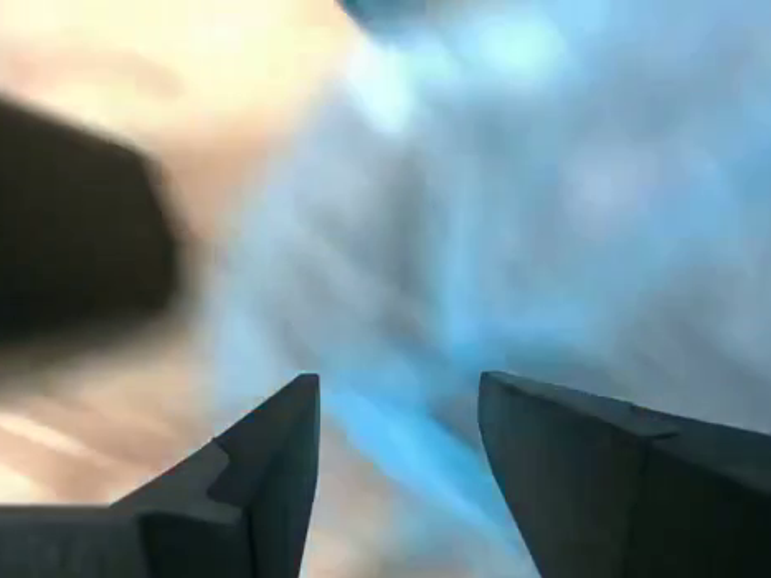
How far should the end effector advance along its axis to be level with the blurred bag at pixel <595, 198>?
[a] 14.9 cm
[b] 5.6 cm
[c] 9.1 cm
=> [a]
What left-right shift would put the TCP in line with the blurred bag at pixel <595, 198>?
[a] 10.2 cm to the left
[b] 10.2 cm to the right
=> [b]
